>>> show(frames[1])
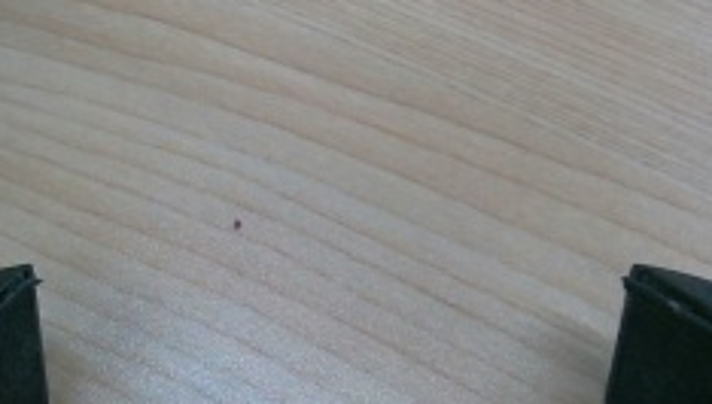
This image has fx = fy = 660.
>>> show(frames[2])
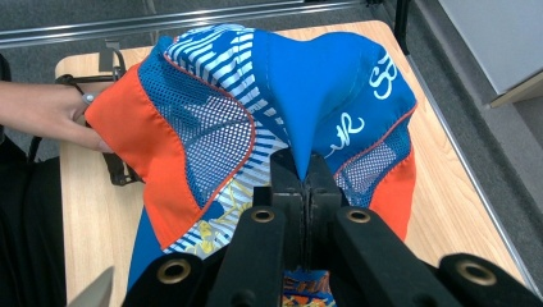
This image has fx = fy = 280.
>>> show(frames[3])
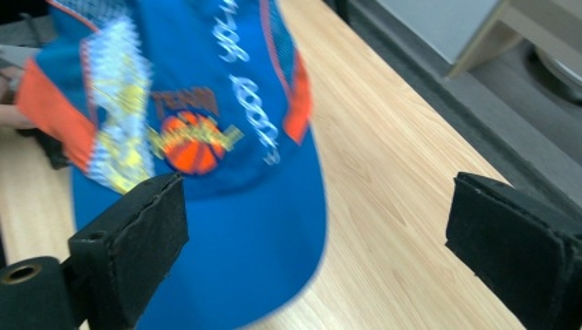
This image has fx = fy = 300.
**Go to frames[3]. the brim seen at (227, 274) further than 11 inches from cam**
no

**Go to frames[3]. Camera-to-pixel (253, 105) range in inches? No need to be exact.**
approx. 7 inches

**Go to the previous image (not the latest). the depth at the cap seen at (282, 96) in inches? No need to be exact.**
approx. 4 inches

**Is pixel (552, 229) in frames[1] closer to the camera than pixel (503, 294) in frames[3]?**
no

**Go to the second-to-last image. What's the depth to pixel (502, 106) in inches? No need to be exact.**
approx. 52 inches

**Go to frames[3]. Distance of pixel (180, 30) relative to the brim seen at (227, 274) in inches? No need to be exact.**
approx. 5 inches

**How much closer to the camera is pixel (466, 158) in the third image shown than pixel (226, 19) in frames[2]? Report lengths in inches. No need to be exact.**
33 inches

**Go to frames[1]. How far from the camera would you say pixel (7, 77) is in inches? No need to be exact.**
approx. 5 inches

